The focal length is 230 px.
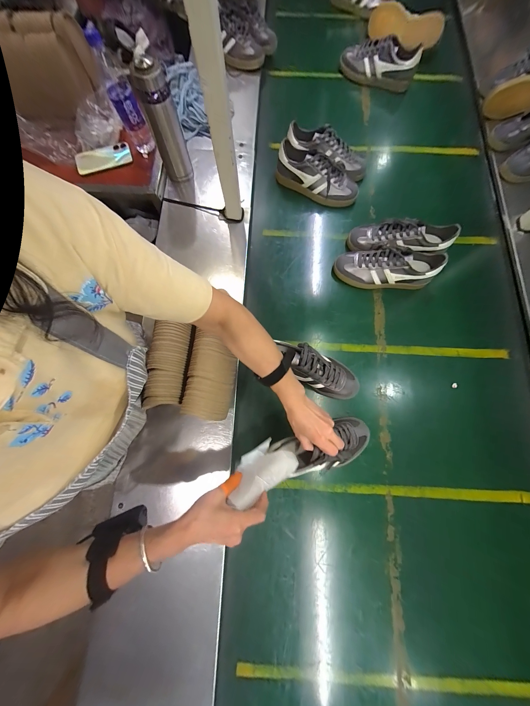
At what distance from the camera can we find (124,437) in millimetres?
427

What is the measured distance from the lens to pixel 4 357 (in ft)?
0.480

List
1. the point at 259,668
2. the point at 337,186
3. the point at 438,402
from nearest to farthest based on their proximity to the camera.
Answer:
1. the point at 259,668
2. the point at 337,186
3. the point at 438,402

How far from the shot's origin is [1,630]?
0.790ft

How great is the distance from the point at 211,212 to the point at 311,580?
97.8 cm

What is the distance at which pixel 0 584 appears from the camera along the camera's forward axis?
252 mm

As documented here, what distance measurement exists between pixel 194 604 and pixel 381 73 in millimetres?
1624

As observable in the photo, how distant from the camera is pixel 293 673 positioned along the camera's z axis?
47.1cm

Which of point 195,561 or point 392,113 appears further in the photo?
point 392,113

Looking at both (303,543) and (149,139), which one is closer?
(303,543)

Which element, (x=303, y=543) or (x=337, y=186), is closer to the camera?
(x=303, y=543)

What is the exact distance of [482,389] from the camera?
28.42 inches

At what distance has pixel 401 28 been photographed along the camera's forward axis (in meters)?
0.821

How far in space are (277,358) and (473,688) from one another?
2.606 feet

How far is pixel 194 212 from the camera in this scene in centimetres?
69.3

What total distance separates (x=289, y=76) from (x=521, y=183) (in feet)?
2.826

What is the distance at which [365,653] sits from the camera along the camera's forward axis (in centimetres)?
47.2

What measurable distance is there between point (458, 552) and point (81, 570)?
89.9 cm

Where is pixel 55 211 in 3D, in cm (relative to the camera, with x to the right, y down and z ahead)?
(-15.0, -10.2, 16.3)

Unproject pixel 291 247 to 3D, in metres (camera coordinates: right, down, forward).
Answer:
(0.082, -0.323, 0.699)

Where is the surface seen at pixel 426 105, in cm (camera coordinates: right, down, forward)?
(56.7, -87.0, 79.9)

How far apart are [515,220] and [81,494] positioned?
2.065 m

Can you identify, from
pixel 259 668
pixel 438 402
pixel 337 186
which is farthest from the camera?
pixel 438 402
